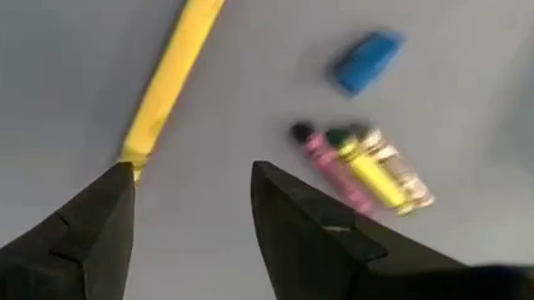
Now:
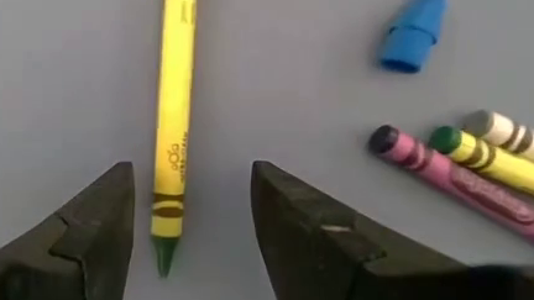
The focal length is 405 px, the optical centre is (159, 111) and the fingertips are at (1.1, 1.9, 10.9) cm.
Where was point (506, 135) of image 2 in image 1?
[373, 142]
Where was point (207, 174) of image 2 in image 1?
[170, 139]
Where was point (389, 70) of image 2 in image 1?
[334, 87]
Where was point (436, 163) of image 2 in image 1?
[328, 154]
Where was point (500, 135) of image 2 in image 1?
[371, 142]
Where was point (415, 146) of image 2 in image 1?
[323, 142]
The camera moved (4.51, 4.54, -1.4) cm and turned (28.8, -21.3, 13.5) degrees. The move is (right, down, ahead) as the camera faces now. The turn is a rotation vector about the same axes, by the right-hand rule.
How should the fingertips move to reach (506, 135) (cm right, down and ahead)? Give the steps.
Same point in image 1: (373, 142)
Lens distortion: small
With the camera's turn undone = (373, 142) rotated by (-28.8, 21.3, -13.5) degrees = (740, 324)
Shift in x = 740 − 506 = 234 px
Pixels from centre = 740 − 159 = 581 px
Depth = (focal length × move right − pixels from centre × move ahead) ÷ shift = (405 × 4.51 − 581 × (-1.4)) ÷ 234 = (1826.55 − (-813.4)) ÷ 234 = 2639.95 ÷ 234 = 11.3 cm
Right of the camera = (x − centre x) × depth ÷ focal length = (506 − 159) × 11.3 ÷ 405 = 9.7 cm
Down from the camera = (y − centre y) × depth ÷ focal length = (135 − 111) × 11.3 ÷ 405 = 0.7 cm
From the fingertips = (right, down, depth) − fingertips = (9.7, 0.7, 11.3) − (1.1, 1.9, 10.9) = (8.6, -1.2, 0.4) cm
If I closed now, would that point be between the fingertips? no
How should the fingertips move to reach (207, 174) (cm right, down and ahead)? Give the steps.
Same point in image 1: (170, 139)
Lens distortion: small
With the camera's turn undone = (170, 139) rotated by (-28.8, 21.3, -13.5) degrees = (388, 361)
Shift in y = 361 − 174 = 187 px
Pixels from centre = 361 − 111 = 250 px
Depth = (focal length × move down − pixels from centre × move ahead) ÷ shift = (405 × 4.54 − 250 × (-1.4)) ÷ 187 = (1838.7 − (-350)) ÷ 187 = 2188.7 ÷ 187 = 11.7 cm
Right of the camera = (x − centre x) × depth ÷ focal length = (207 − 159) × 11.7 ÷ 405 = 1.4 cm
Down from the camera = (y − centre y) × depth ÷ focal length = (174 − 111) × 11.7 ÷ 405 = 1.8 cm
From the fingertips = (right, down, depth) − fingertips = (1.4, 1.8, 11.7) − (1.1, 1.9, 10.9) = (0.3, -0.1, 0.8) cm
If I closed now, would that point be between the fingertips? maybe
